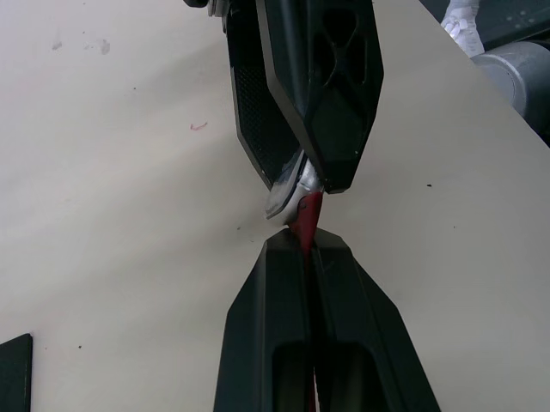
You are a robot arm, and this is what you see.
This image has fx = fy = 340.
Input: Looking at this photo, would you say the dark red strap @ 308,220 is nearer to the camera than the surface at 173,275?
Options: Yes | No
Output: Yes
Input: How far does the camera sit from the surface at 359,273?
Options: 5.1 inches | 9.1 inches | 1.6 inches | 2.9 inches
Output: 2.9 inches
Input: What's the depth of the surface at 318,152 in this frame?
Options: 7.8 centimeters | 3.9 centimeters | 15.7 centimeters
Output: 7.8 centimeters
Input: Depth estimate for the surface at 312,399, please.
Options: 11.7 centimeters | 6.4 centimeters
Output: 6.4 centimeters
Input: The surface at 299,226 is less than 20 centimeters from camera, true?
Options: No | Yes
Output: Yes
